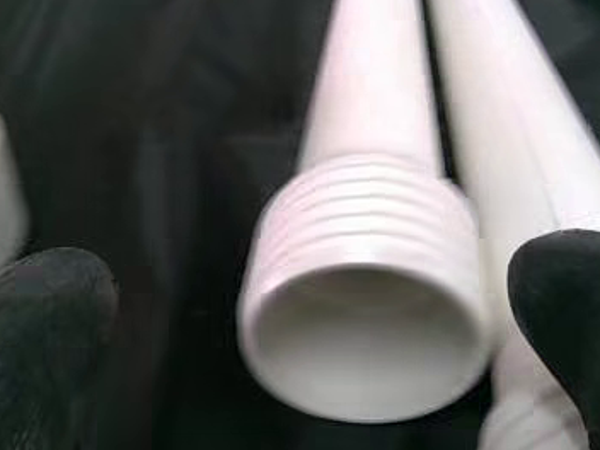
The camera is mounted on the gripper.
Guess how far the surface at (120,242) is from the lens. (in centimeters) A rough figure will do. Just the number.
18
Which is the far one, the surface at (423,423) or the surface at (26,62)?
surface at (26,62)
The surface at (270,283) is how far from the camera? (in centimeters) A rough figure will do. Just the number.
11
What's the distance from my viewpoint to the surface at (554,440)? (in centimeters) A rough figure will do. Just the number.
10
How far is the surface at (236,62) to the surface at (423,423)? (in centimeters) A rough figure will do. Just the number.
19
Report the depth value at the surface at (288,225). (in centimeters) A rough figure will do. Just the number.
12
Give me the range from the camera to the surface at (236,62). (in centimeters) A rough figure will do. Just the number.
28
